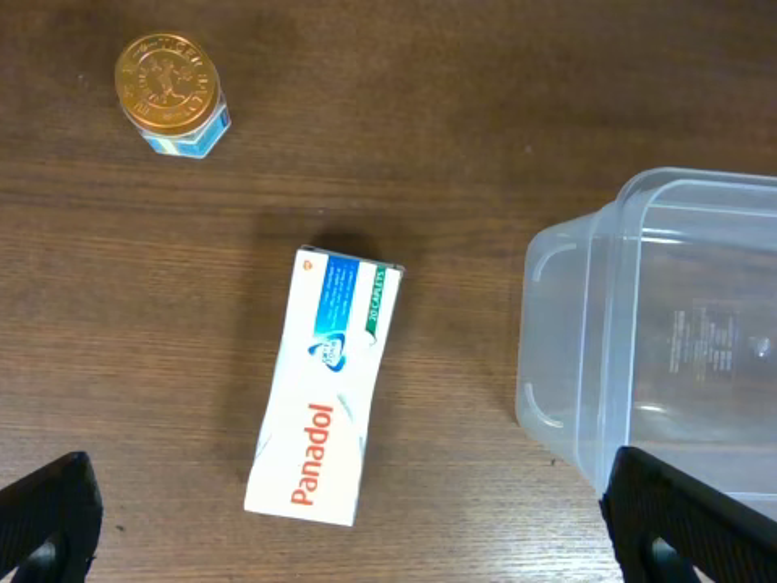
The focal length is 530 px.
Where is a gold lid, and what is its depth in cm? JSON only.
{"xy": [167, 81], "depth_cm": 20.7}
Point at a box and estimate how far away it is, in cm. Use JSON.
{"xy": [308, 468], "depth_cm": 23.5}
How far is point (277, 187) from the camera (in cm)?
26.4
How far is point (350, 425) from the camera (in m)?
0.24
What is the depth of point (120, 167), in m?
0.25
